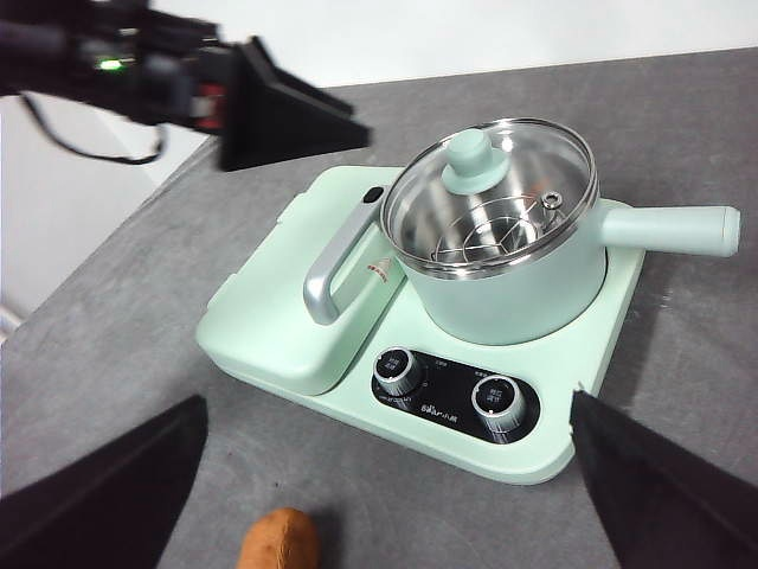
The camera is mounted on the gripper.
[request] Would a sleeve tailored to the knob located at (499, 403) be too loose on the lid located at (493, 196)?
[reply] No
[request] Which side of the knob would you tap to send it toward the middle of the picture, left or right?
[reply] Right
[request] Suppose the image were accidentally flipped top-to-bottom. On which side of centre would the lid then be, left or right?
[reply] Right
